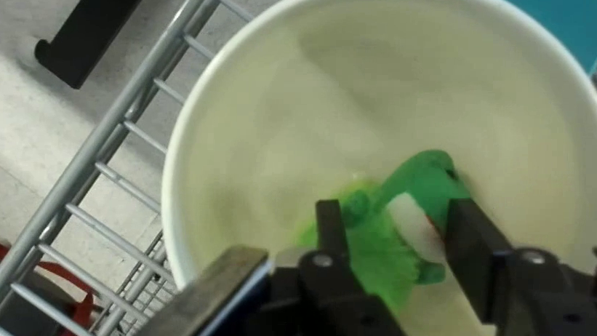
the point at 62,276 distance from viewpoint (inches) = 36
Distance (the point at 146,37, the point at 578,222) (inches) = 33
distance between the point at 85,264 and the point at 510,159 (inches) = 35
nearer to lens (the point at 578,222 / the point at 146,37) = point at 578,222
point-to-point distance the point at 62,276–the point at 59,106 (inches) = 11
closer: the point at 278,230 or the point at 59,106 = point at 278,230
